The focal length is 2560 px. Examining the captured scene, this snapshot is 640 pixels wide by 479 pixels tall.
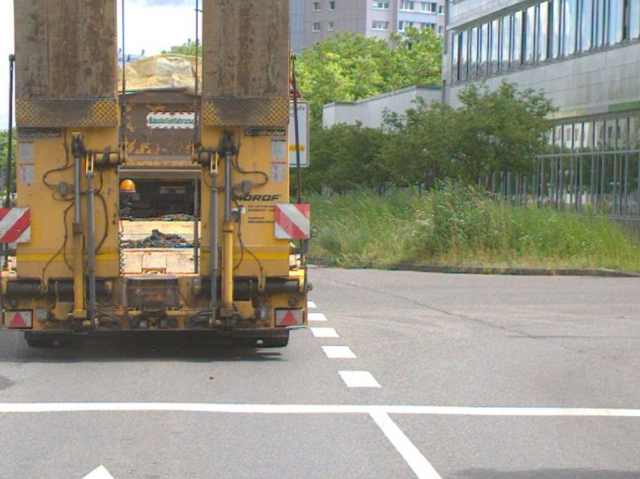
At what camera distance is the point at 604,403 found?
17.8 m

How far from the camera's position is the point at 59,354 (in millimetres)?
22148

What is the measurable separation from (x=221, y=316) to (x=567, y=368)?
285cm

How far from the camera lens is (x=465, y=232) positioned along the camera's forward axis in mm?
44805

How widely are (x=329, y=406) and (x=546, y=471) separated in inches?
148

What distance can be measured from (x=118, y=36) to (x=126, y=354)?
3102 mm

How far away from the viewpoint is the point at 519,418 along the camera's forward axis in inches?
652

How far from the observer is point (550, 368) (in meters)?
20.9

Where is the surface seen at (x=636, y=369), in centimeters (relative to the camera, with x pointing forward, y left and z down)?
(2085, -256, 105)

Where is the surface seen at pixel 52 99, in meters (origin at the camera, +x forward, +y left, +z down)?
(20.25, 2.12, -1.10)

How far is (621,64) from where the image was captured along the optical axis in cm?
7511

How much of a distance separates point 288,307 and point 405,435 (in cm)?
540

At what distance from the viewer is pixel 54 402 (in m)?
17.2

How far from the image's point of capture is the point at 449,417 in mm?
16535

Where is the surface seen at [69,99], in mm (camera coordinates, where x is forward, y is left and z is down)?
(20225, 1979, -1100)

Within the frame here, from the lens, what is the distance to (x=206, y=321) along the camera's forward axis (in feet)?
67.1
